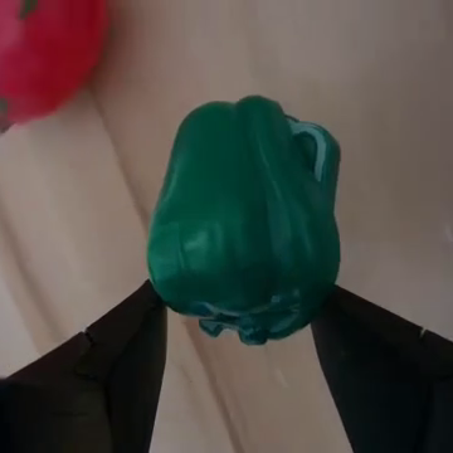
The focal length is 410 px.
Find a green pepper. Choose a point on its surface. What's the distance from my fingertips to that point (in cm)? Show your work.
Where the fingertips would meet: pixel (239, 301), depth ~ 11.0 cm
Green pepper: pixel (244, 247), depth ~ 8.3 cm
Ahead = object depth - fingertip depth = 8.3 - 11.0 = -2.7 cm
Right of the fingertips ~ -0.1 cm
Down from the fingertips ~ -1.6 cm
Total distance = sqrt(ahead**2 + right**2 + down**2) = sqrt((-2.7)**2 + (-0.1)**2 + (-1.6)**2) = 3.1 cm
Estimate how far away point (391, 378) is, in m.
0.069
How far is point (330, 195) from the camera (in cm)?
9.4
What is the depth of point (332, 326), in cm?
9.1
